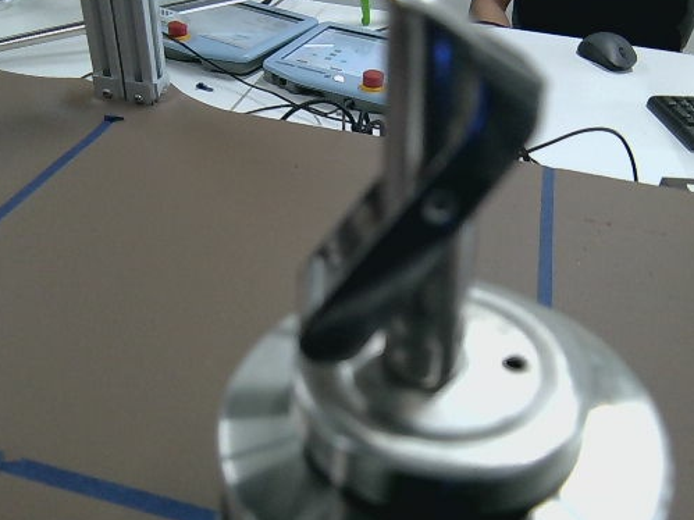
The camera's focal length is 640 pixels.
How far from the camera would you say point (84, 125) is? I need it in cm. Digits only.
Answer: 58.7
What distance is point (194, 402) from the camera at? I need it in cm. Digits only.
Answer: 35.5
For my depth test, please say which of point (13, 392) and point (525, 327) is the farther object.
Answer: point (13, 392)
